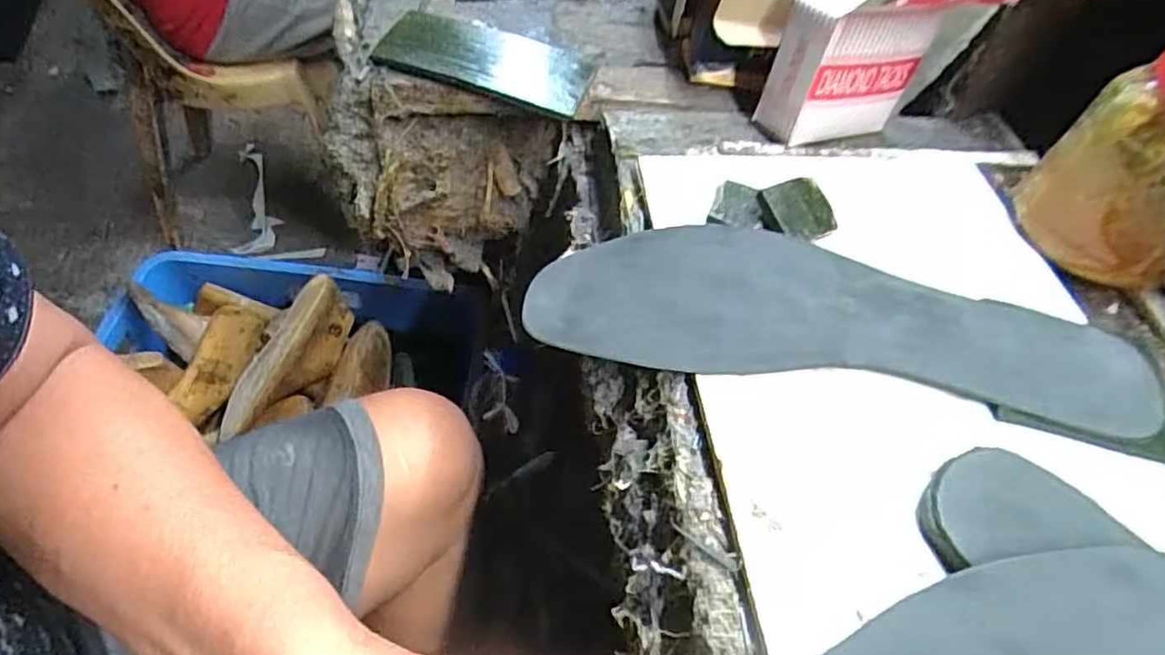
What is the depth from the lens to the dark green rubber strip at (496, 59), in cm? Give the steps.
Opposite edges: (388, 31), (589, 90)
Physical size across the view ≈ 14.5 cm
Size in the image = √((589 - 388)² + (90 - 31)²) = 209 px
Focal length ≈ 660 px
Distance from the camera = focal length × physical size / size in the image = 660 × 14.5 / 209 = 45.8 cm
